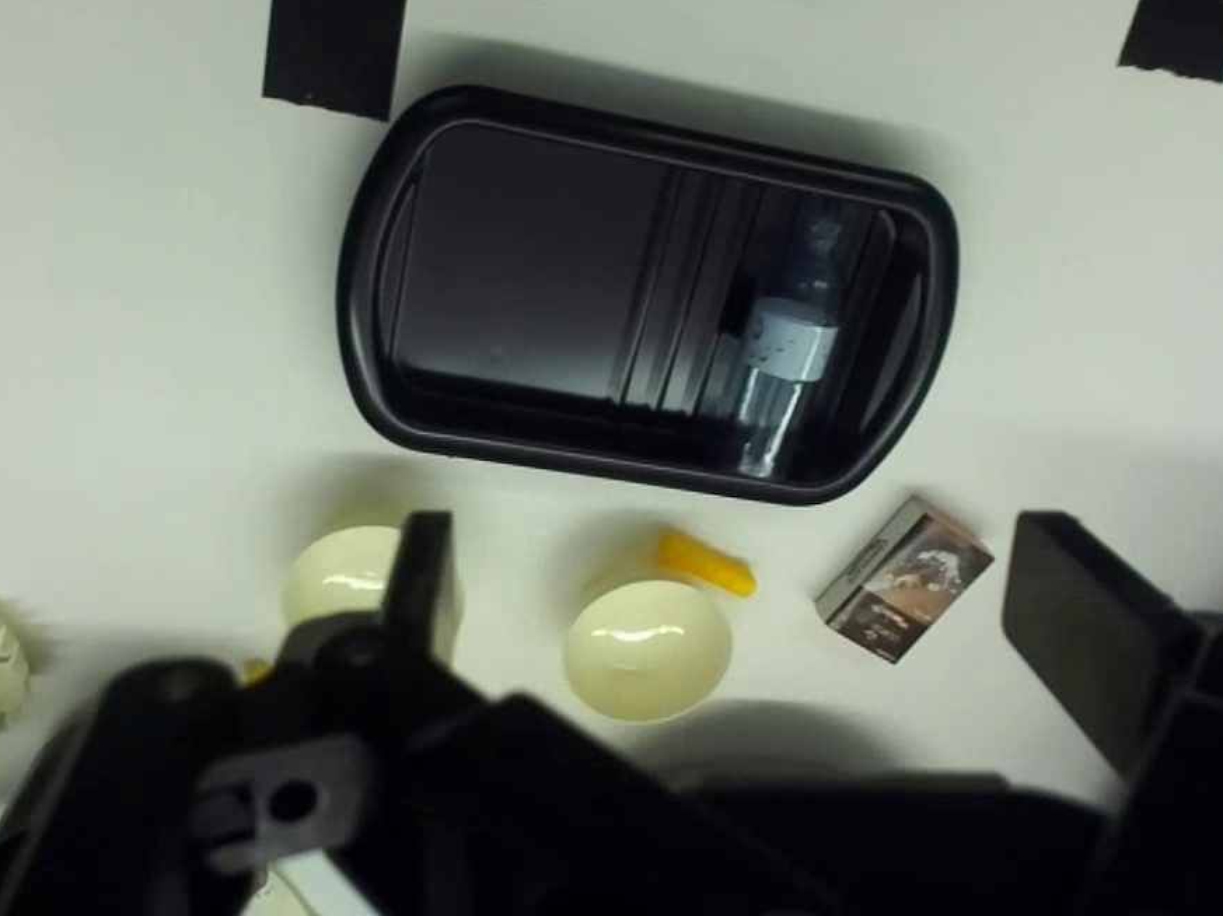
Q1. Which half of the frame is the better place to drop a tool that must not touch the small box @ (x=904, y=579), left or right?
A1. left

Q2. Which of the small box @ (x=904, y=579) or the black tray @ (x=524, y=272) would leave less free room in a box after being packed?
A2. the black tray

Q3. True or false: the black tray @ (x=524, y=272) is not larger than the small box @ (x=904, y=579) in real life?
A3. false

